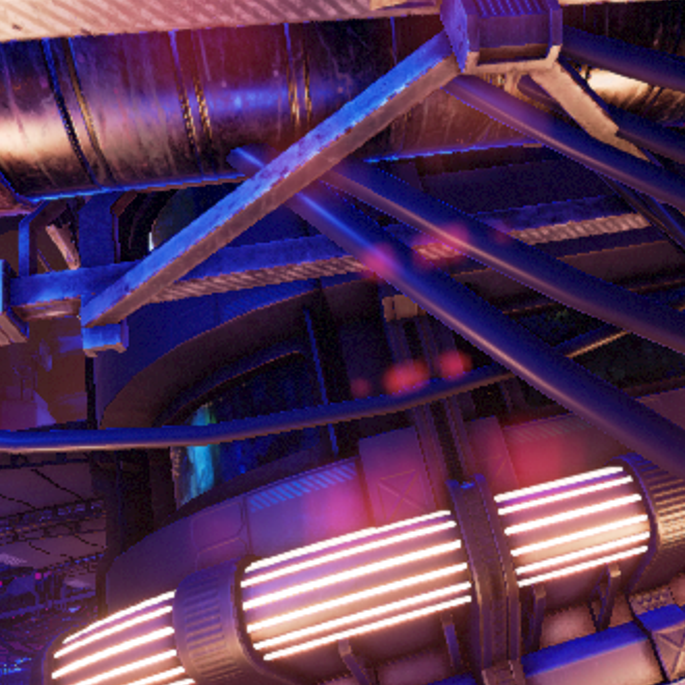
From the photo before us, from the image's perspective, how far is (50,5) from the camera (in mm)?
2360

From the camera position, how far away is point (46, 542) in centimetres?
1624

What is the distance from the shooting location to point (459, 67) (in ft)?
8.24

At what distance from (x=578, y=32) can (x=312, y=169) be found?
139cm

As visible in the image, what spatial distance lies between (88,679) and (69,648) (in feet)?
1.47

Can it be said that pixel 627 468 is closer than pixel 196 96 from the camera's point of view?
No

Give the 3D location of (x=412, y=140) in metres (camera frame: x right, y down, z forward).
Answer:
(0.39, -1.09, 3.51)

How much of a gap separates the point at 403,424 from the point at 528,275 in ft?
10.3

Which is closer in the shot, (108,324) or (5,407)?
(108,324)

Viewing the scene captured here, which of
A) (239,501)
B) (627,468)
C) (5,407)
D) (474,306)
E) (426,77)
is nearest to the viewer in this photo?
(426,77)

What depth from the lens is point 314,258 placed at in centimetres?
415

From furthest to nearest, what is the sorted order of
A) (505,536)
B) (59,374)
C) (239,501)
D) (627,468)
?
1. (59,374)
2. (239,501)
3. (627,468)
4. (505,536)

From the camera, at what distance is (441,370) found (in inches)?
238

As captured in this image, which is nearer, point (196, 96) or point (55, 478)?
point (196, 96)

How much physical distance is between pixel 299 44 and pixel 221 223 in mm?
907

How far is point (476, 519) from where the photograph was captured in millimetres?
5146

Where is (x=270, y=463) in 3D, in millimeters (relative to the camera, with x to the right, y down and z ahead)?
(-653, 1170, 6646)

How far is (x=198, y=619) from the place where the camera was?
5273 millimetres

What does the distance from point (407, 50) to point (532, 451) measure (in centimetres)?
403

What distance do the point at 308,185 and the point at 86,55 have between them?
3.48 ft

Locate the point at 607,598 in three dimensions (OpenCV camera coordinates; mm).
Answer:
(2244, 2148, 5420)

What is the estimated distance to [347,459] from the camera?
5.80 m

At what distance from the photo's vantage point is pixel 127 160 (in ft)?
10.8
